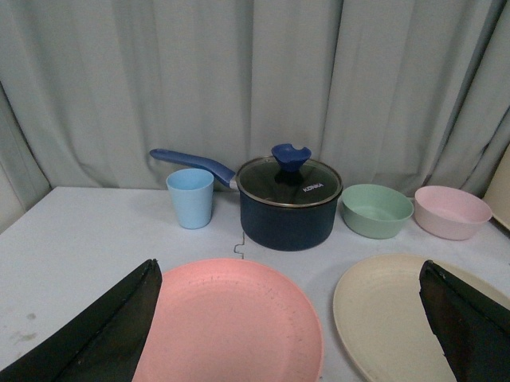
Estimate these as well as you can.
gripper-frame in-plane gripper move to the cream plate at [388, 340] (cm) ... 14.6 right; 25.7 down
fingertip-to-pink plate at [233, 321] lateral offset (cm) ... 3.5 left
tool-frame up/down offset to the pink plate at [233, 321] (cm) ... 25.6 down
